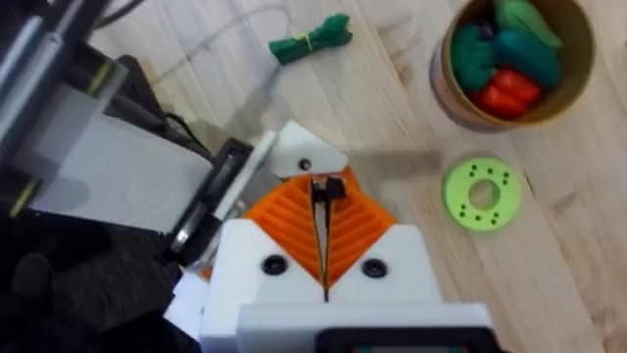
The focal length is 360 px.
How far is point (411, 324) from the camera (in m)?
0.104
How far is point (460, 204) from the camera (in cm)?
42.8
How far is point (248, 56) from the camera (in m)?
0.449
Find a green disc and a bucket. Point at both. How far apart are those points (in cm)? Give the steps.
Green disc: pixel (475, 171), depth ≈ 42.5 cm
Bucket: pixel (573, 82), depth ≈ 35.3 cm
Offset in the image plane ≈ 10.9 cm
Depth offset = 42.5 - 35.3 = 7.2 cm
Distance = √(offset in the image plane² + depth offset²) = √(10.9² + 7.2²) = 13.1 cm
